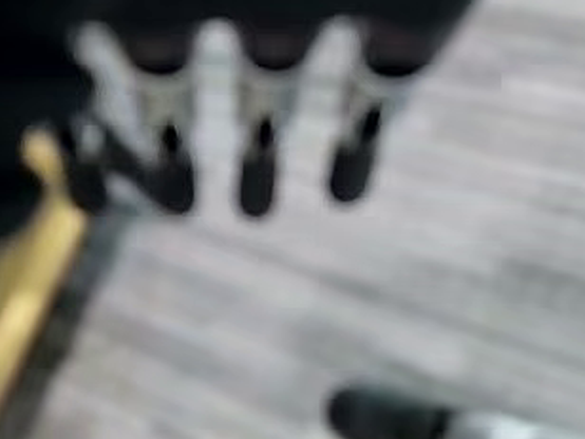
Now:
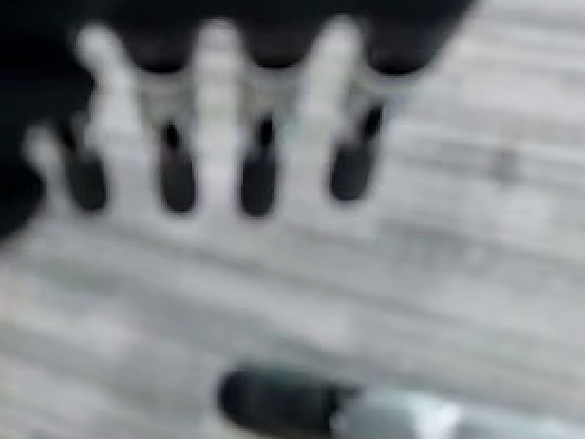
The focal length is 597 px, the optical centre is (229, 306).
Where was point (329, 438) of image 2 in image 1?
out of view
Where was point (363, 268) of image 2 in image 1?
[480, 302]
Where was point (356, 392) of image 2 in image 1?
[458, 414]
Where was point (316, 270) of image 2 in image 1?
[433, 300]
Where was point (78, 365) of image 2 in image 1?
[200, 365]
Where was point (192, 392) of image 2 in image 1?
[303, 402]
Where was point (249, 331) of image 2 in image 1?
[362, 350]
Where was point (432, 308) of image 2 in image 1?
[547, 347]
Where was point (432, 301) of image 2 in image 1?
[548, 340]
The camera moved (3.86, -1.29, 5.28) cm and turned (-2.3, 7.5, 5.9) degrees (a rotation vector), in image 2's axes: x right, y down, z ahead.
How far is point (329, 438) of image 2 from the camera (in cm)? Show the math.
Same point in image 1: out of view, so can't triangulate
Depth: about 49.3 cm
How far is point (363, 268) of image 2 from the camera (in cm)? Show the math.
Same point in image 1: (480, 302)
Lens distortion: small
With the camera's turn undone = (480, 302) rotated by (2.3, -7.5, -5.9) degrees = (390, 258)
Parallax in x = 390 - 363 = 27 px
Pixels from centre = 390 - 229 = 161 px
Depth = (focal length * move right - pixels from centre * move ahead) / parallax = (597 * 3.86 - 161 * 5.28) / 27 = (2304.42 - 850.08) / 27 = 1454.34 / 27 = 53.9 cm
